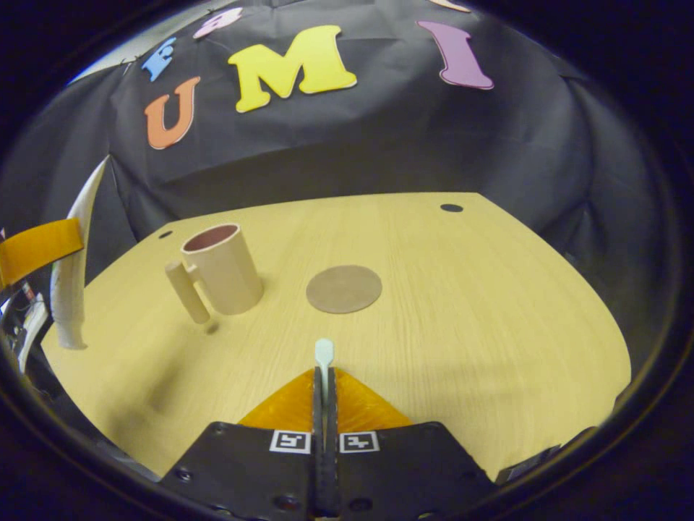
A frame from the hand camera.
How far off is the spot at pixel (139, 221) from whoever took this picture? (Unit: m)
Roughly 0.727 m
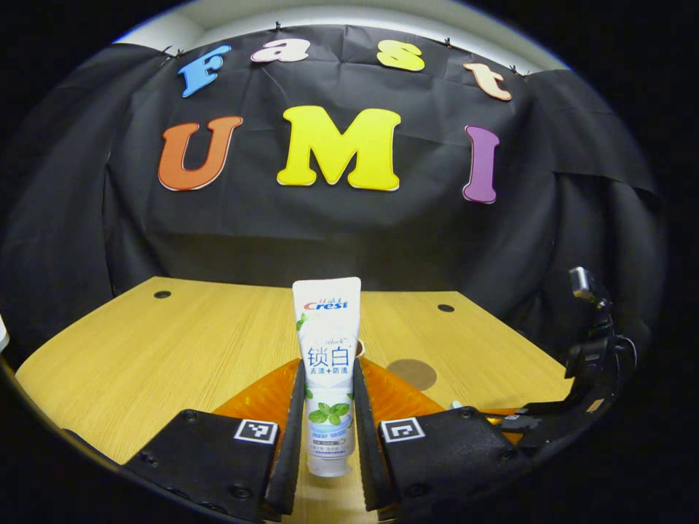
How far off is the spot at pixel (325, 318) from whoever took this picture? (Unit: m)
Roughly 0.136 m
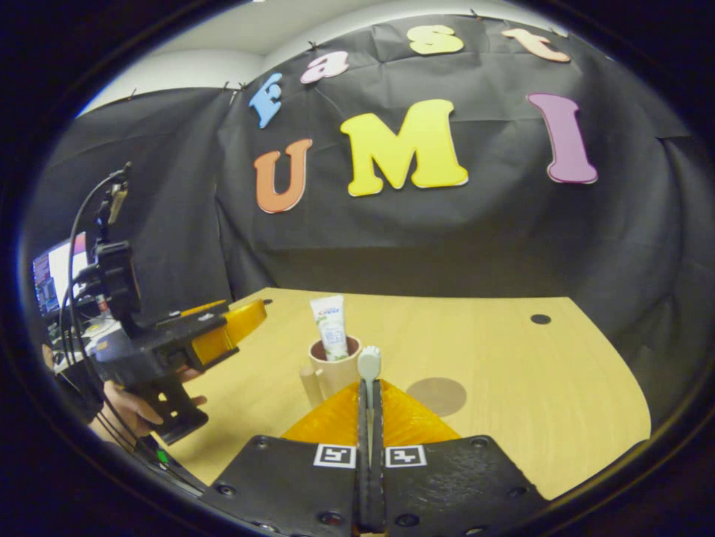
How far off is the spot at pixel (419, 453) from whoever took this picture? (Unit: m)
Roughly 0.058 m
